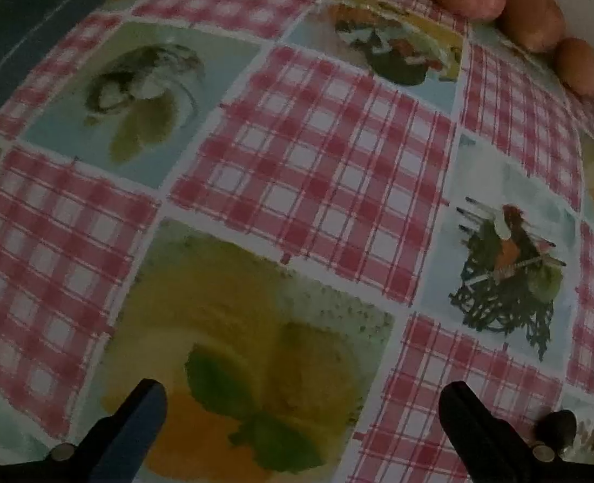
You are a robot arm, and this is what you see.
Say the depth of the spot at (400, 425). (Unit: cm) Round it. 13 centimetres
Distance of the spot at (78, 296) from the lens in cm? Round it. 13 centimetres
What's the camera depth reading for the spot at (243, 11) in cm? Round it. 20 centimetres
Need the closer of the spot at (132, 357) and the spot at (302, 22) to the camera. The spot at (132, 357)
Identify whichever of the spot at (128, 167) and the spot at (428, 153) lies farther from the camera. The spot at (428, 153)
